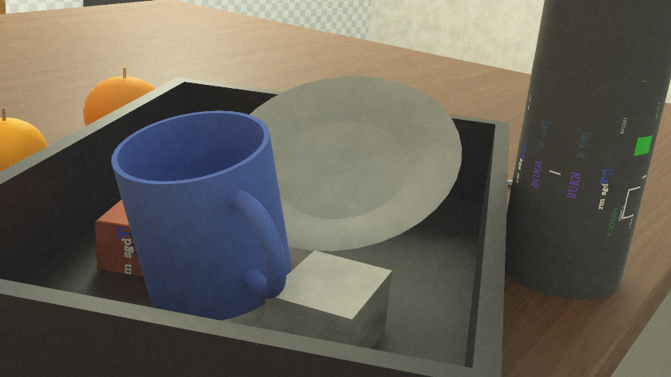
I'd like the distance from the camera to the block at 332,301. (in cm) Use a full sentence.
The depth at the block at 332,301 is 42.8 cm.
For the log: distance between the spot at 318,222 and the mug at 205,213? (in cm) Use a full sentence.
The actual distance between the spot at 318,222 and the mug at 205,213 is close to 12.8 cm.
For this image, determine the depth of the plate at 358,159. (in cm) Use a full sentence.
The distance between the camera and the plate at 358,159 comes out to 56.0 cm.
What distance is the spot at 575,185 from the camera at? (in cm) Use a full sentence.
The spot at 575,185 appears at a camera distance of 52.0 cm.
Quick one: the mug at 205,213 or the spot at 130,256, which is farther out from the camera? Use a full sentence.
Between the spot at 130,256 and the mug at 205,213, the greater distance from the camera belongs to the spot at 130,256.
Which one is closer up, the spot at 259,94 or the spot at 318,222? Use a full sentence.
For the spot at 259,94 versus the spot at 318,222, closer to the camera is the spot at 318,222.
Between the spot at 67,257 and the spot at 307,288, which is at greater depth? Use a full sentence.
In terms of distance to the camera, between the spot at 67,257 and the spot at 307,288 the larger belongs to the spot at 67,257.
Tell me the distance from the camera to the spot at 247,322. (in cm) Use a full sentence.
The depth at the spot at 247,322 is 47.8 cm.
